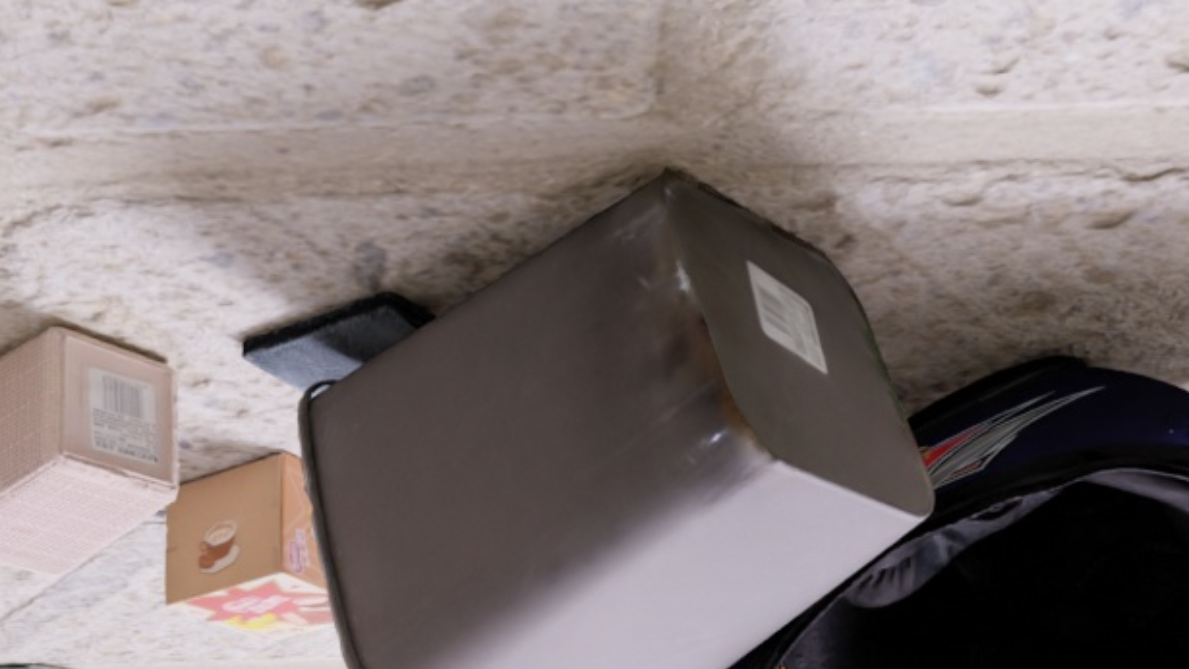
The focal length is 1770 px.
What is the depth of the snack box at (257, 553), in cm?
106.7
